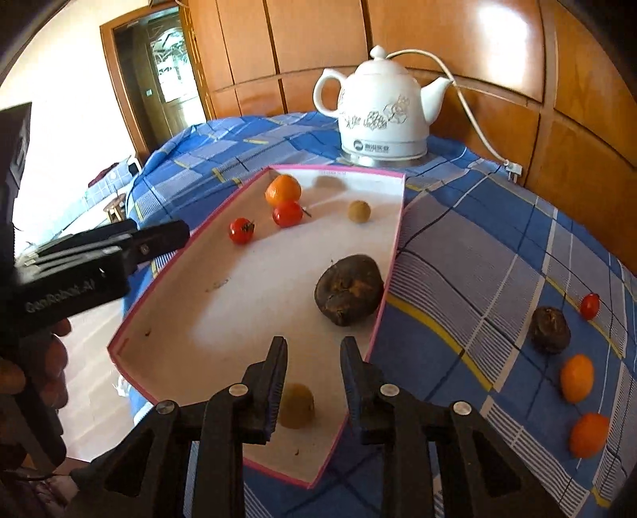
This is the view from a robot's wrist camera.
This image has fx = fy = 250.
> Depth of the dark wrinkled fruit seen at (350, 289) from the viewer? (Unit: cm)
I'd estimate 15.6 centimeters.
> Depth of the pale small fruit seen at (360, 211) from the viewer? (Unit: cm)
I'd estimate 23.3 centimeters.
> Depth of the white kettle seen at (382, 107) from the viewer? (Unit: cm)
I'd estimate 26.8 centimeters.
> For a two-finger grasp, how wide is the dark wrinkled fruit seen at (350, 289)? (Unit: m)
Best guess: 0.047 meters.
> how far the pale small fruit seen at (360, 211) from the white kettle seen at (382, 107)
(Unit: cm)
Estimated: 18.0 centimeters.
